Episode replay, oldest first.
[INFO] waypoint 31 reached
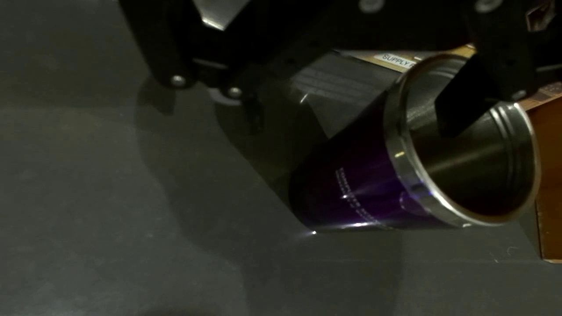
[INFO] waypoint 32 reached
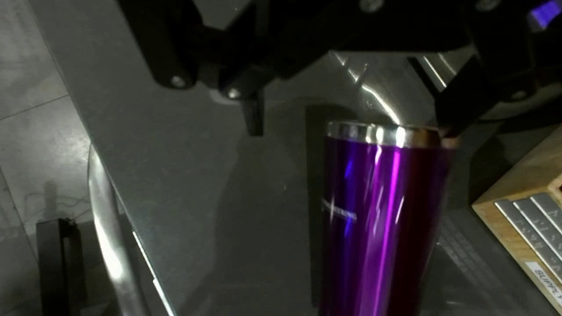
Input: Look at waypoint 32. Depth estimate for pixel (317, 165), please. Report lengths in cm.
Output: ~22.5 cm
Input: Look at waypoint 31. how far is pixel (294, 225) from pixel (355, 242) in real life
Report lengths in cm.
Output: ~4.8 cm
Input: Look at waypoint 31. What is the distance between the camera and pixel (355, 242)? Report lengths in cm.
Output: ~22.8 cm
